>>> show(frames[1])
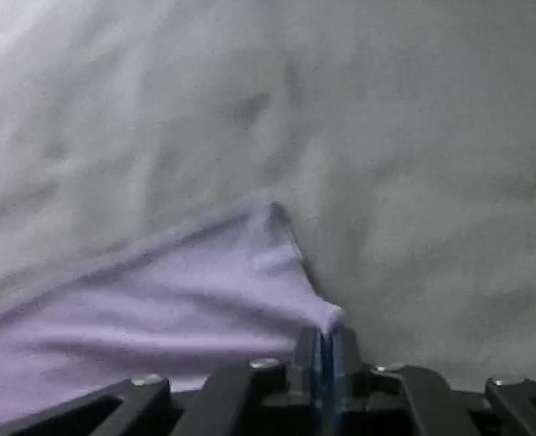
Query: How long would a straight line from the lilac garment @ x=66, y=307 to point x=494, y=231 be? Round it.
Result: ~18 centimetres
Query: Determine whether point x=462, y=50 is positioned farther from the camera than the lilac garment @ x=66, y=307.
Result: yes
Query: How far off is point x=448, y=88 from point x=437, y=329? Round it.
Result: ~13 centimetres
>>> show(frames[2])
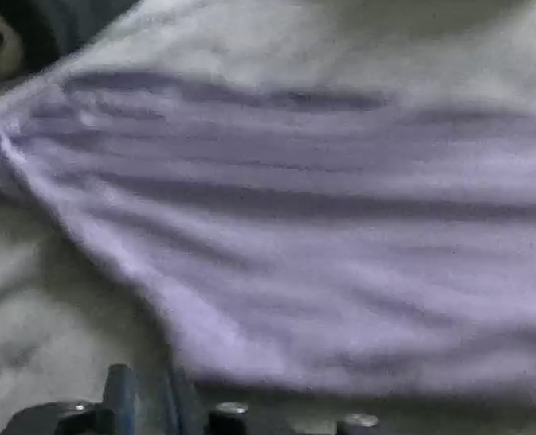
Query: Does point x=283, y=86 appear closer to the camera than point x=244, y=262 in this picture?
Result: no
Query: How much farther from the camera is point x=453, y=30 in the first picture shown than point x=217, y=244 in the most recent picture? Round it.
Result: 4 centimetres
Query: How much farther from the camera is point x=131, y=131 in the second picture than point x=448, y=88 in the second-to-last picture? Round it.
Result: 9 centimetres
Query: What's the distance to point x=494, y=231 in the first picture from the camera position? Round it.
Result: ~19 centimetres
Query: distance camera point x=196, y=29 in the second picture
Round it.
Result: ~48 centimetres
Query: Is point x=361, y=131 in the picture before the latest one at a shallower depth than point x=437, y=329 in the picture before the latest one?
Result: no
